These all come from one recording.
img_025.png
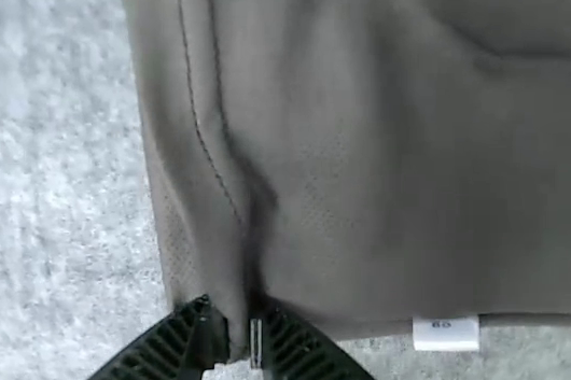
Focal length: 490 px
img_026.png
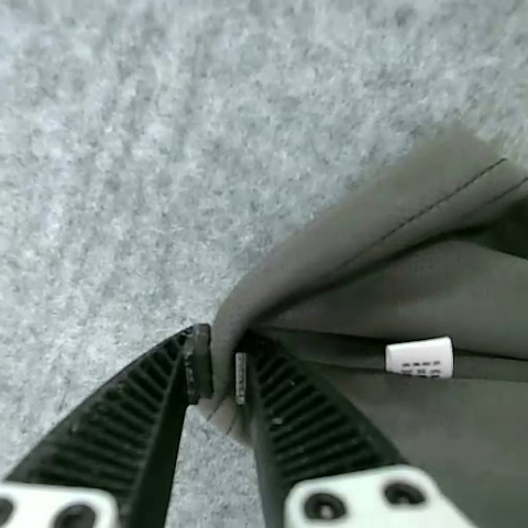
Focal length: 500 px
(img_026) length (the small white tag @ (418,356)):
1.8 centimetres
